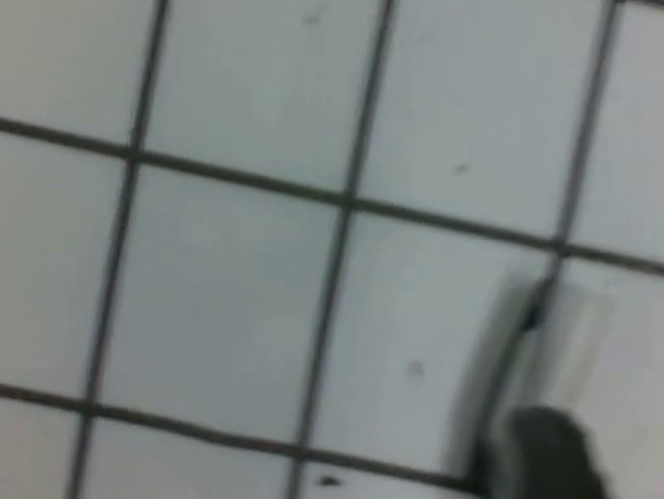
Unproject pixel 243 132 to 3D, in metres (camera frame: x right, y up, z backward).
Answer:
(-0.021, 0.028, -0.235)

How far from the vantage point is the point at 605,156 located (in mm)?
239

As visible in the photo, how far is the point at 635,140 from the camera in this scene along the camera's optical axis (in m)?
0.24

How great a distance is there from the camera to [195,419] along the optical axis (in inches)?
9.31

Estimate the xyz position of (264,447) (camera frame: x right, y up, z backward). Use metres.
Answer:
(-0.016, -0.047, -0.237)

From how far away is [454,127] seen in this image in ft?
0.78

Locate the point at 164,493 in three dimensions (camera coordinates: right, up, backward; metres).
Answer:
(-0.040, -0.058, -0.237)

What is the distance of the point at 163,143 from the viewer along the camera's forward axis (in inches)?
9.21

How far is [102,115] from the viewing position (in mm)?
234

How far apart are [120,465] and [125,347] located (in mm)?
28

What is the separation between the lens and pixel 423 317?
23.8 cm

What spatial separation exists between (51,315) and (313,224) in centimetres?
6.6

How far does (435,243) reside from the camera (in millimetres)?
238

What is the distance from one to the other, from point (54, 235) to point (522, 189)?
112 millimetres

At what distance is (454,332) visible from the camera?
23.8 cm

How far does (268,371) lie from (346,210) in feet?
0.14

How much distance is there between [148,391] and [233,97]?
73mm

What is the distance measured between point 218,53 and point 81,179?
4.4 cm
